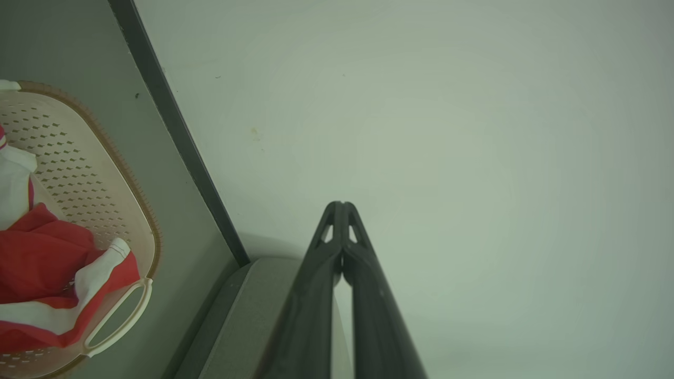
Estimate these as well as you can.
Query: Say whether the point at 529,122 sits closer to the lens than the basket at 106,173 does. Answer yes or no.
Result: No
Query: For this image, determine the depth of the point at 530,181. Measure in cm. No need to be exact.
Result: 53 cm, roughly.
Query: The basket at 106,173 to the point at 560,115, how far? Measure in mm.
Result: Straight line: 742 mm.
